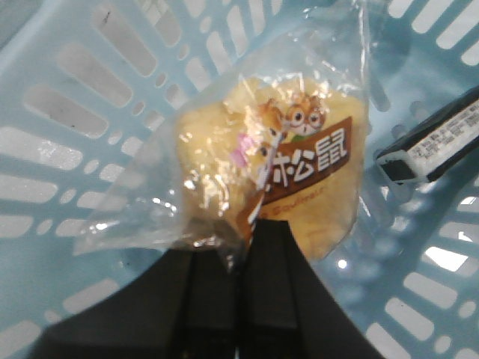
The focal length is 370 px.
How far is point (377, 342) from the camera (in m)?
0.205
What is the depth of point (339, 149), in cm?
13.7
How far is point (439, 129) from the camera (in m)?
0.208
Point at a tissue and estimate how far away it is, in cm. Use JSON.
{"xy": [434, 141], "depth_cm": 20.7}
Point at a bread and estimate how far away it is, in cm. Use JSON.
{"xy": [304, 168], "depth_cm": 13.0}
